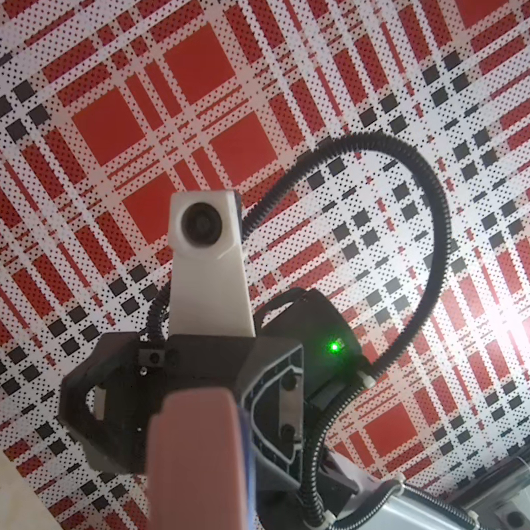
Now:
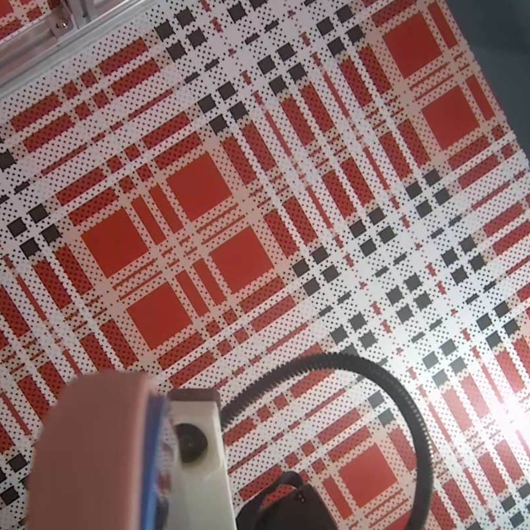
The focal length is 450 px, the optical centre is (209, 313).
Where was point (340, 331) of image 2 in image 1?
[342, 228]
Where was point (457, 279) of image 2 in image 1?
[467, 175]
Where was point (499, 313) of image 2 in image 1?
[506, 212]
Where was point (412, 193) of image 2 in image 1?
[428, 78]
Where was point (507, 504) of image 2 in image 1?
[491, 399]
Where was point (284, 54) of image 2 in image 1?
out of view
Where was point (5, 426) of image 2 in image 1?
[2, 319]
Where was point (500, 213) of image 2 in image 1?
[519, 104]
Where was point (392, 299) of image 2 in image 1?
[398, 195]
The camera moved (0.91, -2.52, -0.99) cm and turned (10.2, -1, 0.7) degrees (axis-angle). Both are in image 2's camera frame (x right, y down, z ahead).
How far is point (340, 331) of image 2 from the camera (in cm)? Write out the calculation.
In image 1: (342, 228)
Lens distortion: small, but non-square pixels can throw off triangulation
Depth: about 66.4 cm
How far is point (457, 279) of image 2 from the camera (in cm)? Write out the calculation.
In image 1: (467, 175)
Lens distortion: small, but non-square pixels can throw off triangulation
Depth: about 67.7 cm
